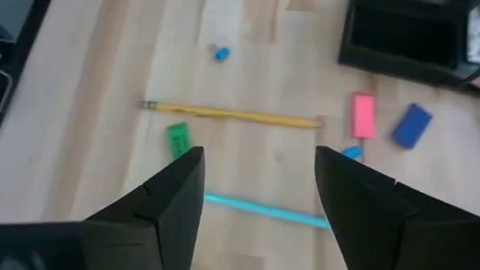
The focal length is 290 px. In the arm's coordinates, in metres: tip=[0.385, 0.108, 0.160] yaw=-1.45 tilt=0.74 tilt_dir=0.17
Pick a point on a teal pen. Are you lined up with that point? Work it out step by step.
Teal pen: at (262, 209)
Where the gripper would land if lowered vertically: (258, 197)
Offset right in the image ≈ 0.004 m
Offset up in the image ≈ -0.011 m
Image right, in the arm's axes = (cos(yaw), sin(yaw)) = (cos(-1.45), sin(-1.45)) = (0.121, -0.993)
Image up, in the arm's axes = (-sin(yaw), cos(yaw)) = (0.993, 0.121)
Move = offset right · image right + offset up · image up = 0.004 · (0.121, -0.993) + (-0.011) · (0.993, 0.121) = (-0.010, -0.005) m
Target = tip + move = (0.385, 0.108) + (-0.010, -0.005) = (0.375, 0.103) m
Distance to move = √((-0.010)² + (-0.005)²) = 0.011 m
Lined up (within 0.02 m)? 0.011 < 0.02, so yes
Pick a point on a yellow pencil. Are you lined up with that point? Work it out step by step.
Yellow pencil: at (233, 115)
Where the gripper would land if lowered vertically: (258, 197)
Offset right in the image ≈ -0.024 m
Offset up in the image ≈ 0.078 m
Image right, in the arm's axes = (cos(yaw), sin(yaw)) = (cos(-1.45), sin(-1.45)) = (0.121, -0.993)
Image up, in the arm's axes = (-sin(yaw), cos(yaw)) = (0.993, 0.121)
Move = offset right · image right + offset up · image up = -0.024 · (0.121, -0.993) + 0.078 · (0.993, 0.121) = (0.075, 0.033) m
Target = tip + move = (0.385, 0.108) + (0.075, 0.033) = (0.460, 0.141) m
Distance to move = √(0.075² + 0.033²) = 0.082 m
Lined up (within 0.02 m)? 0.082 ≥ 0.02, so no
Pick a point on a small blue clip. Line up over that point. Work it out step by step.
Small blue clip: at (220, 52)
Where the gripper would land if lowered vertically: (258, 197)
Offset right in the image ≈ -0.039 m
Offset up in the image ≈ 0.150 m
Image right, in the arm's axes = (cos(yaw), sin(yaw)) = (cos(-1.45), sin(-1.45)) = (0.121, -0.993)
Image up, in the arm's axes = (-sin(yaw), cos(yaw)) = (0.993, 0.121)
Move = offset right · image right + offset up · image up = -0.039 · (0.121, -0.993) + 0.150 · (0.993, 0.121) = (0.144, 0.057) m
Target = tip + move = (0.385, 0.108) + (0.144, 0.057) = (0.529, 0.165) m
Distance to move = √(0.144² + 0.057²) = 0.155 m
Already lined up (within 0.02 m)? 0.155 ≥ 0.02, so no
